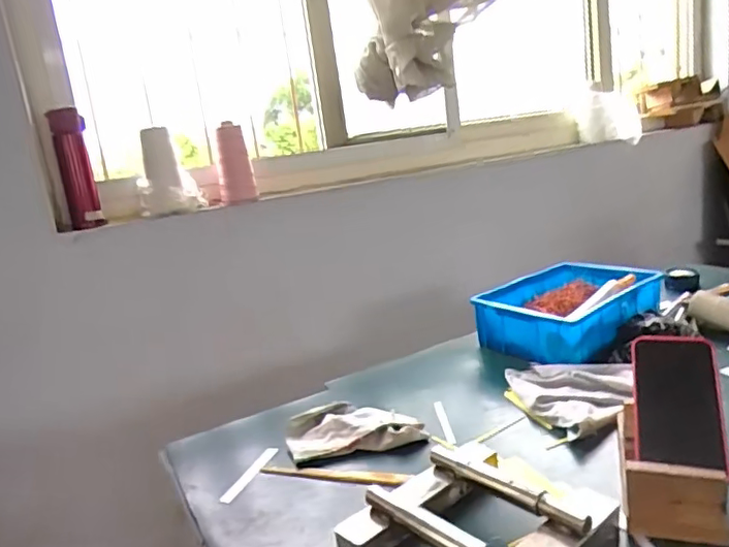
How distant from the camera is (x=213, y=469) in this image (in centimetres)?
73.8

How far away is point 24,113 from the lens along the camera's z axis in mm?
1023

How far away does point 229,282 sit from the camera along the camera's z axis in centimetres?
144.1

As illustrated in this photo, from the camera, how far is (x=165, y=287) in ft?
4.881

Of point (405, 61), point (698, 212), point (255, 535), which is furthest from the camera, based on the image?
point (698, 212)

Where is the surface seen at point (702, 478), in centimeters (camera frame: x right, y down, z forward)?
(28.4, 17.2, 49.6)

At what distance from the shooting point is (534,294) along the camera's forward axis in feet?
3.396

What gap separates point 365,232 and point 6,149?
72.3 centimetres

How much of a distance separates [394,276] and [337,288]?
14.1cm

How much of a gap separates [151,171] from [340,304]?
53.3cm

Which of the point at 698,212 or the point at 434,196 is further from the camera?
the point at 698,212

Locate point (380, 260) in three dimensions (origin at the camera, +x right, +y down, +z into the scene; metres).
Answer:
(0.037, -0.030, 1.377)

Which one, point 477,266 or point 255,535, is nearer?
point 255,535

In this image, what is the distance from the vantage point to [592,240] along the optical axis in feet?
4.916

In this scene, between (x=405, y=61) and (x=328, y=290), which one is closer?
(x=405, y=61)

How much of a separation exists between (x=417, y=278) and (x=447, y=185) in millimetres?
240

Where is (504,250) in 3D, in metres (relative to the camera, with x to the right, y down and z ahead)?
(0.331, -0.055, 1.396)

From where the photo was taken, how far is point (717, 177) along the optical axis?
2.030 metres

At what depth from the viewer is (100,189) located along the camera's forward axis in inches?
43.47

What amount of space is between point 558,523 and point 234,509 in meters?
0.337

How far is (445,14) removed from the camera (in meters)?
1.296

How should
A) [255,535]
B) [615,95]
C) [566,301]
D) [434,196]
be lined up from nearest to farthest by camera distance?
[255,535] → [566,301] → [434,196] → [615,95]

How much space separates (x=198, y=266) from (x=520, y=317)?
0.853 meters
